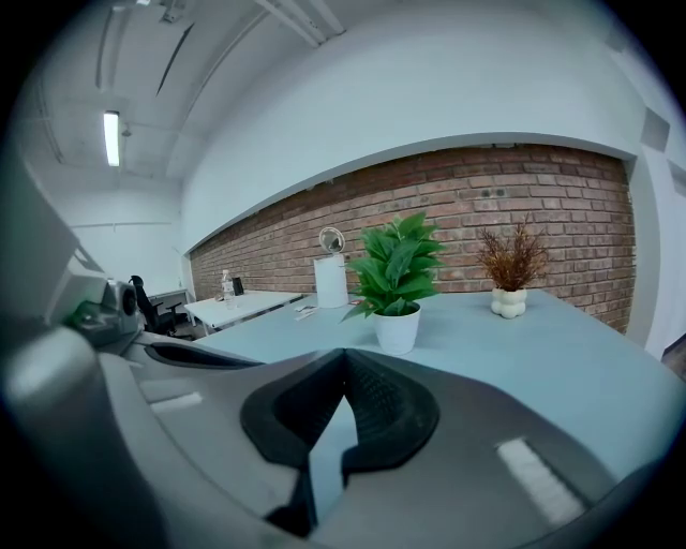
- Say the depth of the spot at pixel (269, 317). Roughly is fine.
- Approximately 24 inches
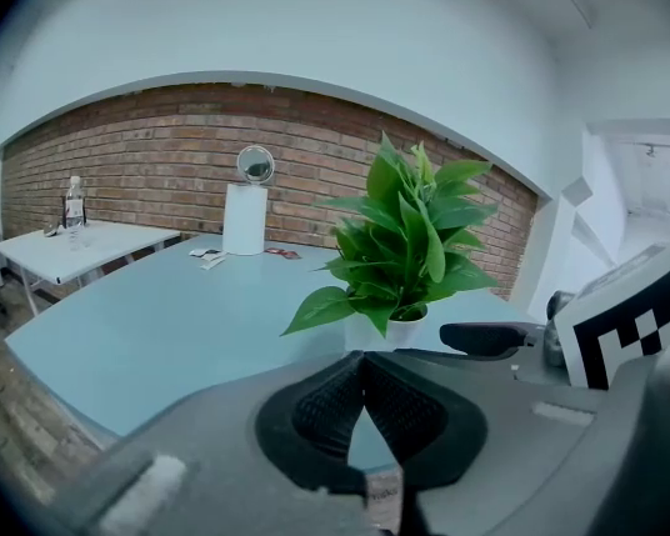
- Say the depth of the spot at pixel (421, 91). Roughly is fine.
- Approximately 22 inches
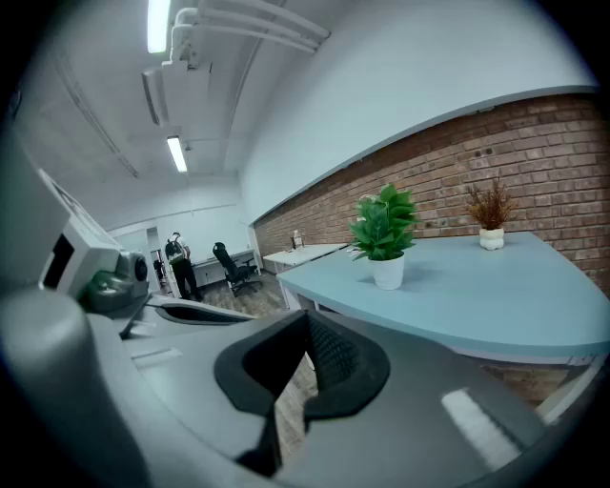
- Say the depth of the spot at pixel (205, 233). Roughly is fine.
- Approximately 125 inches
